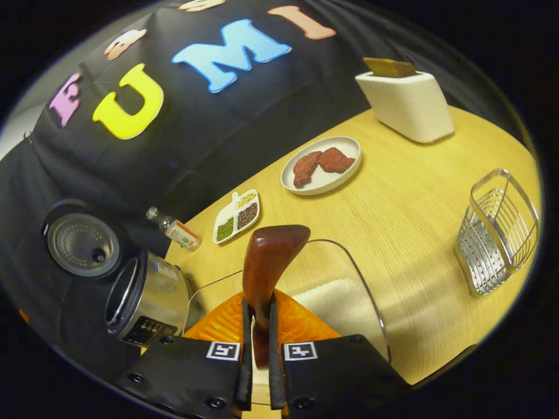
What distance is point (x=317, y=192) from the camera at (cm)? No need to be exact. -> 38 centimetres
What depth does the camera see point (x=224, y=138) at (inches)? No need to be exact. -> 24 inches
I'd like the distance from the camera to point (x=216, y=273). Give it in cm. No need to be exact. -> 40 centimetres
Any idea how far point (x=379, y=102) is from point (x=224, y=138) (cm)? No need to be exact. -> 53 centimetres
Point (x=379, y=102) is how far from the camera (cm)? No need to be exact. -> 32 centimetres
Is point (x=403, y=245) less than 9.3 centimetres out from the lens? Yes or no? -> no
